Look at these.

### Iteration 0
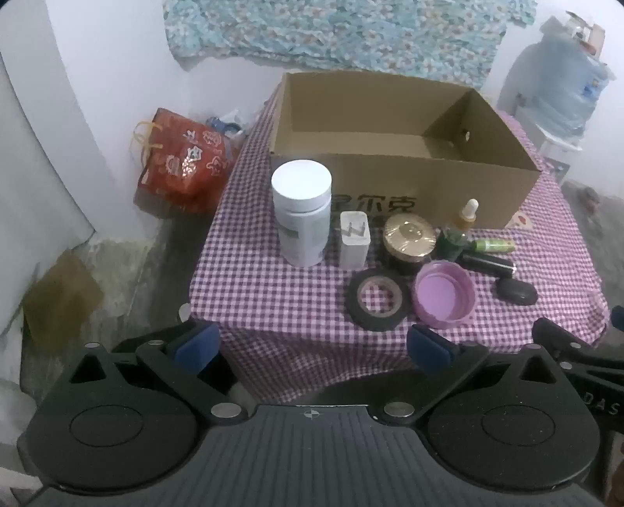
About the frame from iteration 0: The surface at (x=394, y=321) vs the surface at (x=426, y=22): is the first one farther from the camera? no
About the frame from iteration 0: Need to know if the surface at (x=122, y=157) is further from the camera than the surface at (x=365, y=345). yes

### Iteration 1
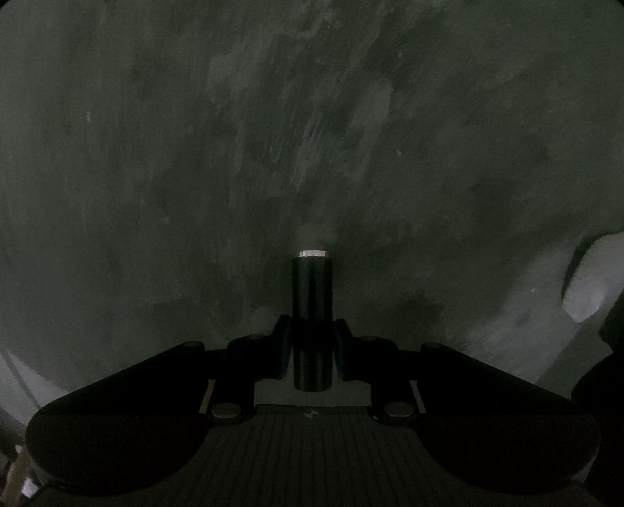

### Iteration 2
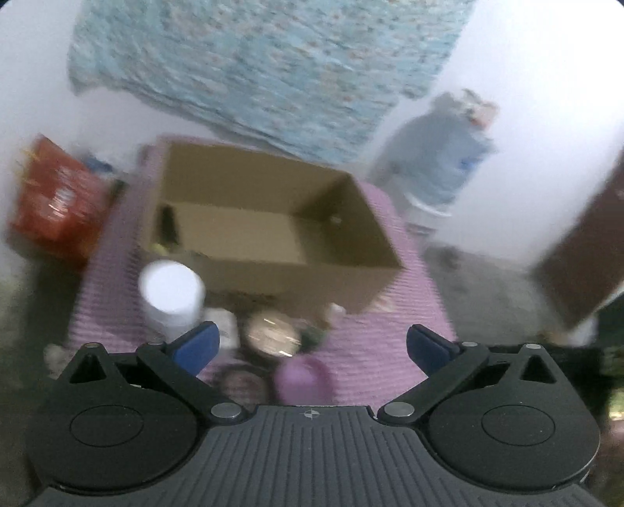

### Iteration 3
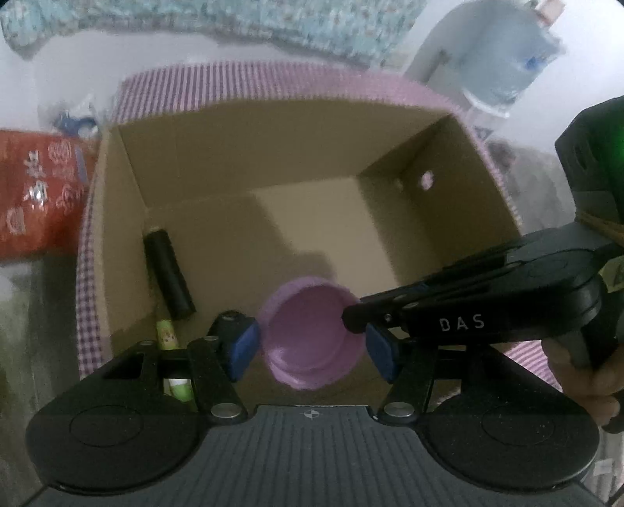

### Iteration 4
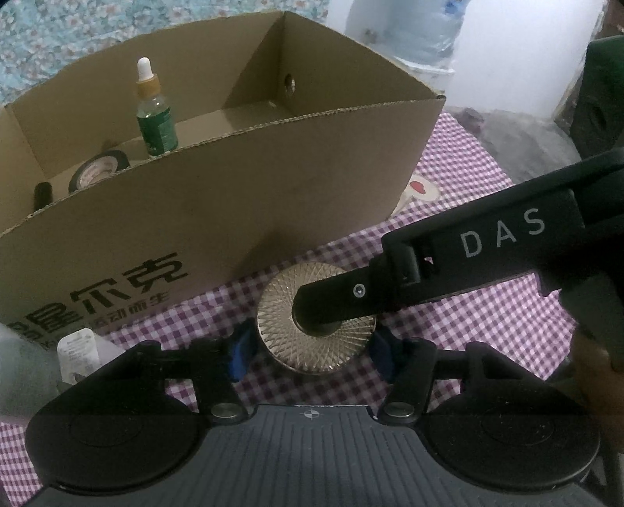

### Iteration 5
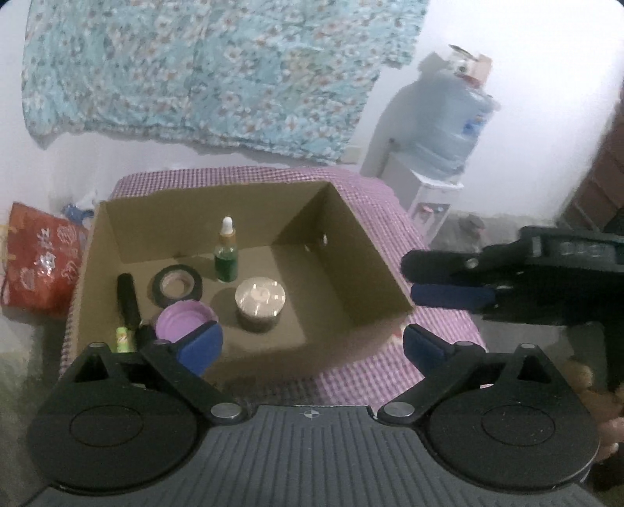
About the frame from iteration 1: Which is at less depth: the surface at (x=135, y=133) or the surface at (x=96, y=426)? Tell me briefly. The surface at (x=96, y=426) sits closer.
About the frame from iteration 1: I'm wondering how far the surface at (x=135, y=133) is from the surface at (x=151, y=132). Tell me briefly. 8 mm or so.
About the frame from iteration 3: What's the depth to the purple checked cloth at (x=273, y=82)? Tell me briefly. It's about 356 mm away.
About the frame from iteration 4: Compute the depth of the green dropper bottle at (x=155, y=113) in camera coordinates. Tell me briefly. Close to 197 mm.
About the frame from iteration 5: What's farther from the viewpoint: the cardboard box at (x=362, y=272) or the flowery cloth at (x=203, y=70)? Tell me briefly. The farther one is the flowery cloth.
